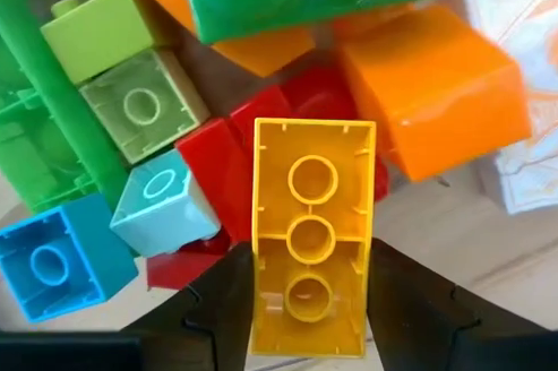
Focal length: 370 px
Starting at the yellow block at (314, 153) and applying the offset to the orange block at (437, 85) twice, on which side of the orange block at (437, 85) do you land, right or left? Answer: right
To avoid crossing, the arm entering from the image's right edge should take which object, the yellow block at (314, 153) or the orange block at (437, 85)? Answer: the orange block
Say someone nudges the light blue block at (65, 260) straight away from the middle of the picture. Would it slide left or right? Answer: left
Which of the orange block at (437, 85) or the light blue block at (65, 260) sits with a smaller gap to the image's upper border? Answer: the orange block
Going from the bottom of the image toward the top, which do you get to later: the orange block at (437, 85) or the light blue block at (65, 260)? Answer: the orange block
